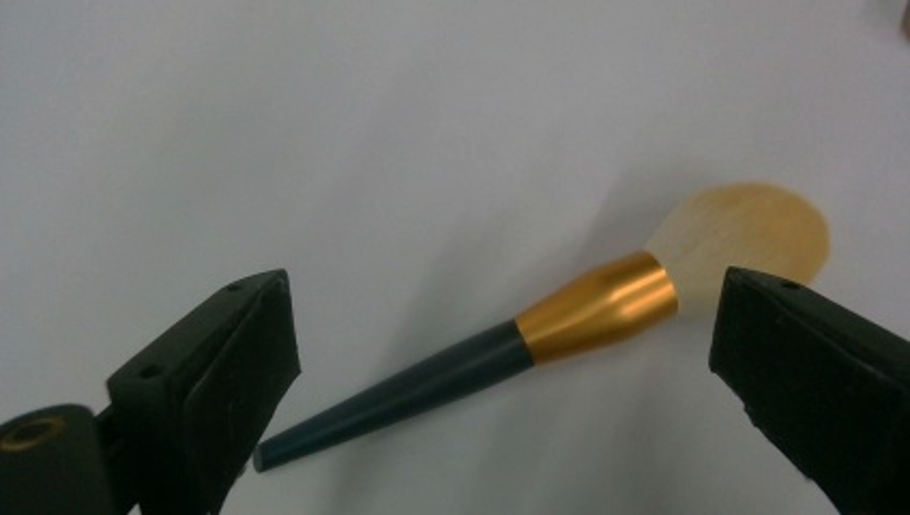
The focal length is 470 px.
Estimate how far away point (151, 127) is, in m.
0.180
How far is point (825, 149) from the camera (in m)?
0.170
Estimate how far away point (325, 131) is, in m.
0.177
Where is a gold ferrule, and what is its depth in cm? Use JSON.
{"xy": [617, 299], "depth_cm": 13.8}
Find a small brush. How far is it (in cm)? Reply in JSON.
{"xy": [747, 226], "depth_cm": 12.7}
